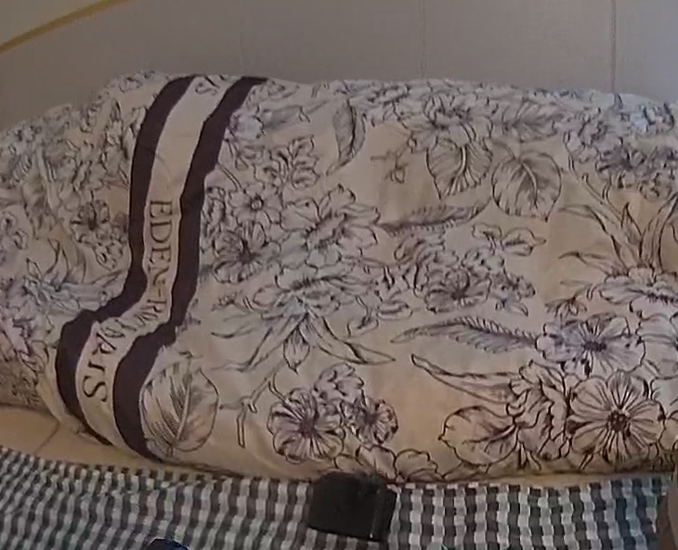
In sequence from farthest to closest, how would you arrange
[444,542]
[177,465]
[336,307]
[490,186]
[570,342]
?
[490,186] → [336,307] → [177,465] → [570,342] → [444,542]

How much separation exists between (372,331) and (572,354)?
197 millimetres

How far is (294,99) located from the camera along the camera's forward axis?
33.38 inches

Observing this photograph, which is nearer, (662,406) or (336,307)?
(662,406)

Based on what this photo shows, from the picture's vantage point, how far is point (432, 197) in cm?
71.1

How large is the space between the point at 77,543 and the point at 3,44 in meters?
1.456

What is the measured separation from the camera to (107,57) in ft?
4.217

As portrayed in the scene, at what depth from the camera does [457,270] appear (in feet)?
2.011

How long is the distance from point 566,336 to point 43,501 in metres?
0.570

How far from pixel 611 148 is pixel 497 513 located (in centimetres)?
47.4

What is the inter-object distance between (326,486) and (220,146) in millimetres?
522

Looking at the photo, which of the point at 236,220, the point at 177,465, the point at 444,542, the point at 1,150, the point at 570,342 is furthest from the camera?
the point at 1,150

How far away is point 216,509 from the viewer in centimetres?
49.5

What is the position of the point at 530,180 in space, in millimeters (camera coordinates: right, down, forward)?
(227, -121, 668)

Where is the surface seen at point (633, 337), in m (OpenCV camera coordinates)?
(0.269, 0.051, 0.476)

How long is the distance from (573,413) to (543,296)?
0.511 feet

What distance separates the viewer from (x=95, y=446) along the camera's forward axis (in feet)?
2.044

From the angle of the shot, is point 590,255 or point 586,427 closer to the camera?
point 586,427

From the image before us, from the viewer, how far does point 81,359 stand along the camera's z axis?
0.578 metres

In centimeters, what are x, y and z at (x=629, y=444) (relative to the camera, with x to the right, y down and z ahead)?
(24.4, 13.9, 42.6)

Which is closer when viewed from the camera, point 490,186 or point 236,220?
point 490,186

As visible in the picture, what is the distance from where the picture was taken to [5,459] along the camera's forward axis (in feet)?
1.947

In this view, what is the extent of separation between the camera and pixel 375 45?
1.146 metres
